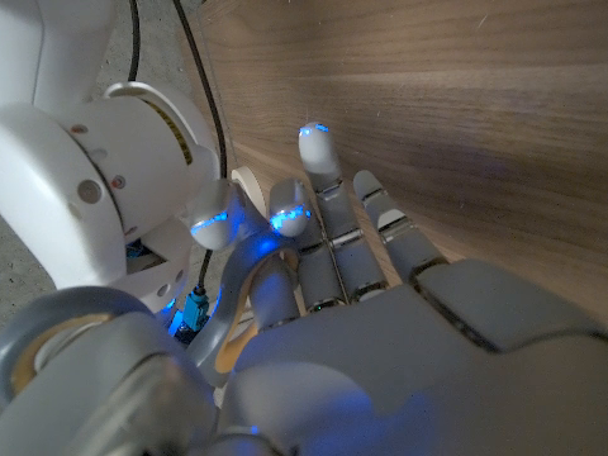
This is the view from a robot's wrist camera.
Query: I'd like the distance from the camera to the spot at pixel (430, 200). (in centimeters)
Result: 22.3 centimeters
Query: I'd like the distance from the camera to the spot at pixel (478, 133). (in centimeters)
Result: 17.7 centimeters
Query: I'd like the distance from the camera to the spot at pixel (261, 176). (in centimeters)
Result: 51.6 centimeters
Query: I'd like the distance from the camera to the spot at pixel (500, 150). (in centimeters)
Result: 17.0 centimeters
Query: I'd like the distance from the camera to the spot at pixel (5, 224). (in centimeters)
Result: 60.4 centimeters
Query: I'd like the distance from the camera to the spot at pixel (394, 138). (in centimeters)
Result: 23.1 centimeters
